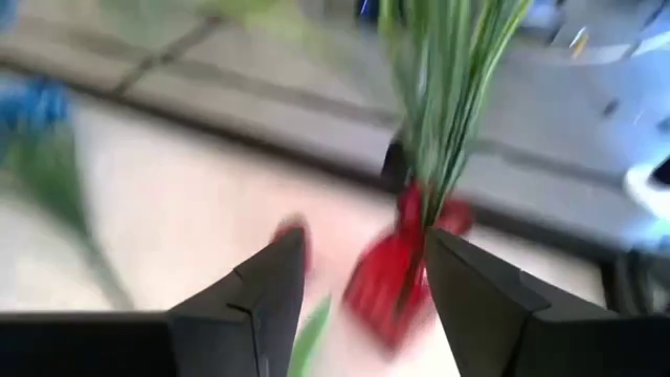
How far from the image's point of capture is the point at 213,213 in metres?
0.294

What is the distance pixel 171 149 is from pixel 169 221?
0.091 metres

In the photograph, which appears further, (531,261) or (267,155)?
(267,155)

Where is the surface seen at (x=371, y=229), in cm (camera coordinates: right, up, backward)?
(3.3, -3.7, -29.6)

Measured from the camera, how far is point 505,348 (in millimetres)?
64

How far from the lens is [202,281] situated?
0.253 metres

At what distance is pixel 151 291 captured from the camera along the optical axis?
9.62 inches

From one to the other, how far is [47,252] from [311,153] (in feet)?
0.761

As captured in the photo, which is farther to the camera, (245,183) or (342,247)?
(245,183)

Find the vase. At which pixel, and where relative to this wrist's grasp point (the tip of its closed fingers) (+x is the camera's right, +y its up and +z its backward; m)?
(389, 278), offset (0.026, -0.040, -0.108)

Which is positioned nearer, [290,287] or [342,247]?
[290,287]

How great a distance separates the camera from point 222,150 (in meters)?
0.345

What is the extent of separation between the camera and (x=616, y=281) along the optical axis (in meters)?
0.270

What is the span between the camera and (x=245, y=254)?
269 millimetres

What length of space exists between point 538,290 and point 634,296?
0.279 metres

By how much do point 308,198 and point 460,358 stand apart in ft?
0.784

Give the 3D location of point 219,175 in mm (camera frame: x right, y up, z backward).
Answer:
(-108, 11, -323)

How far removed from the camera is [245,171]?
329mm
